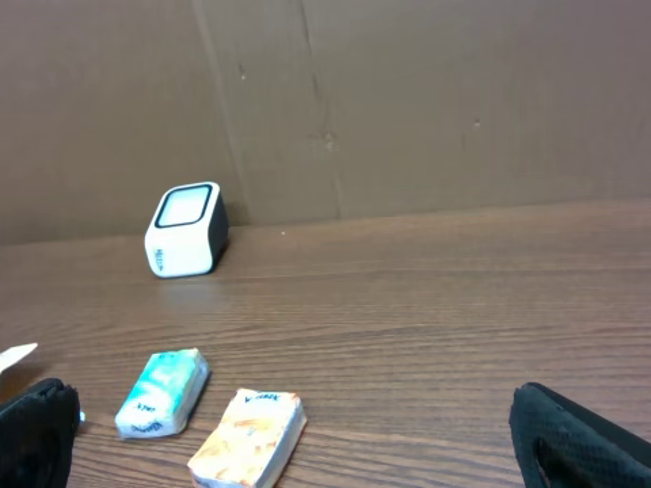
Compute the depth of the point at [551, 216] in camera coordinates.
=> 54.7cm
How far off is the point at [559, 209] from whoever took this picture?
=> 56.1cm
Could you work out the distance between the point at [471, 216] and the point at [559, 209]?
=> 10.4cm
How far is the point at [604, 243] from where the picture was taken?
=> 47.3cm
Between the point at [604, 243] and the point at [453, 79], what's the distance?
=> 24.9cm
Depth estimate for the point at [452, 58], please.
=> 52.5cm
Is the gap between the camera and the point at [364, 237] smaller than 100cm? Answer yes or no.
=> yes
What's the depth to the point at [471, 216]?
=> 58.5cm
